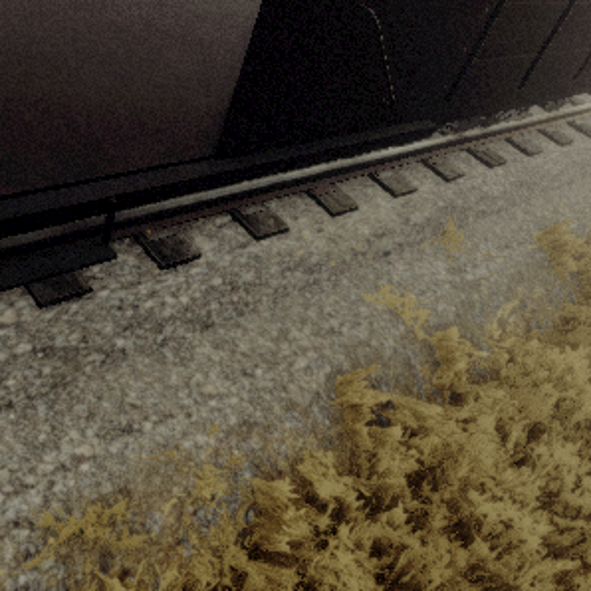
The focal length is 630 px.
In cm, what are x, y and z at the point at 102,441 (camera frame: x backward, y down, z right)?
(-391, 90, -122)

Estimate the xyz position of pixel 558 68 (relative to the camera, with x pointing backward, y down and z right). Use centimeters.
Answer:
(-694, -243, 273)

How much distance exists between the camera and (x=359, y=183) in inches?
277

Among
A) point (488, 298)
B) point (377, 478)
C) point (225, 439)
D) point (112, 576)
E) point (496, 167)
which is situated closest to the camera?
point (112, 576)

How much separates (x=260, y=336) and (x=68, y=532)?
84.2 inches

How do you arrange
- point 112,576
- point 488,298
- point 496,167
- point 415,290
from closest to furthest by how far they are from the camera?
point 112,576 → point 415,290 → point 488,298 → point 496,167

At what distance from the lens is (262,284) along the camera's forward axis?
5.38 m

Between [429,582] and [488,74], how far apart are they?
13.9ft

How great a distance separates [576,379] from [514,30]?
3185 mm

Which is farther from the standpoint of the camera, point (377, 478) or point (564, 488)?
point (564, 488)

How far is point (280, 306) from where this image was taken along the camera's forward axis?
539cm

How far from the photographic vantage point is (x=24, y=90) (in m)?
3.82

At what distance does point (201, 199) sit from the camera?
17.8ft

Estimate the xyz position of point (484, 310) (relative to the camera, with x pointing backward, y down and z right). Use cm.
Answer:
(-653, 12, 182)

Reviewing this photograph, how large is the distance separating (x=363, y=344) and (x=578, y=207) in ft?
16.0

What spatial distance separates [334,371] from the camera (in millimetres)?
5112

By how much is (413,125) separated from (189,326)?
2517 mm

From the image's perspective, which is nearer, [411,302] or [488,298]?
[411,302]

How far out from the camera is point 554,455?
527 cm

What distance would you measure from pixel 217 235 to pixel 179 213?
388 mm

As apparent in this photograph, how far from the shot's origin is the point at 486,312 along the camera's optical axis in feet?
21.4

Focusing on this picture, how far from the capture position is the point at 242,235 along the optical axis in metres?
5.66
